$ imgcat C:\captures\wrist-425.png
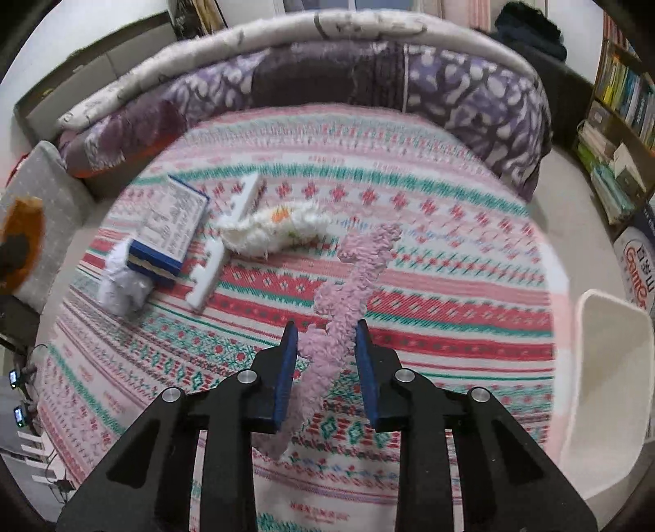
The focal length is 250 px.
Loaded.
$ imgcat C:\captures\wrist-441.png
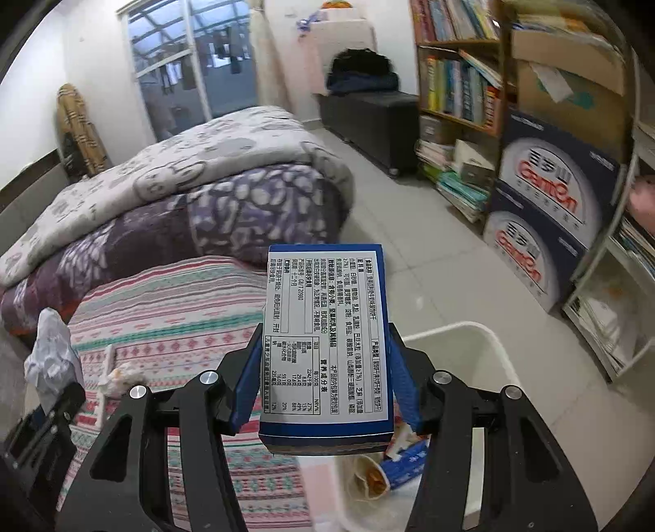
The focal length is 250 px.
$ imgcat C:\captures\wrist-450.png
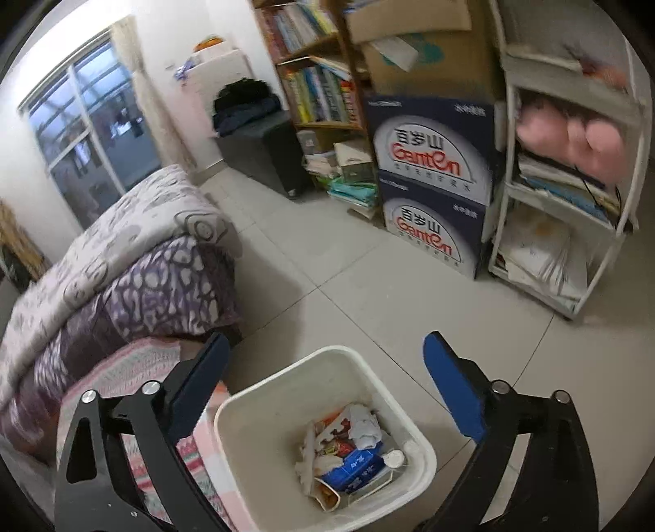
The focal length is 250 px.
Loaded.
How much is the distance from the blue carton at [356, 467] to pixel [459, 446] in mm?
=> Approximately 215 mm
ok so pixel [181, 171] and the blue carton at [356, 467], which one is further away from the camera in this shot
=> Pixel [181, 171]
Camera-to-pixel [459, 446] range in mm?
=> Approximately 365 mm
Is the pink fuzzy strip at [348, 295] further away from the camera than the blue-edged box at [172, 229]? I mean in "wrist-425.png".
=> No
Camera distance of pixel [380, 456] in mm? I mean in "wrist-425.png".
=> Approximately 128 mm
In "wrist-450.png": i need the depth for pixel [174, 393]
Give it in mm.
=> Approximately 68 mm
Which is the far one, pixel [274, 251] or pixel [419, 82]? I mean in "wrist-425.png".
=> Pixel [419, 82]
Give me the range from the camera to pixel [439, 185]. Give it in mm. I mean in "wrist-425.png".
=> Approximately 232 mm
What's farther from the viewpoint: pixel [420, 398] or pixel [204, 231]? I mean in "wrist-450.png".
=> Pixel [204, 231]
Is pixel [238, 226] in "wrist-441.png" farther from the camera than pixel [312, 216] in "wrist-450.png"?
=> No
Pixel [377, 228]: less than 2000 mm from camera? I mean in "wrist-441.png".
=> Yes
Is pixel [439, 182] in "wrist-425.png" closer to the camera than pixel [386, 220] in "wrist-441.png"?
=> Yes
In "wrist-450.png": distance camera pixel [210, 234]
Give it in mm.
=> Approximately 584 mm
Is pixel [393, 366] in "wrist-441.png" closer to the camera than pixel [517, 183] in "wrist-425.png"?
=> Yes
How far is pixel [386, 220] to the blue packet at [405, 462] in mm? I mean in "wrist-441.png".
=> Approximately 796 mm
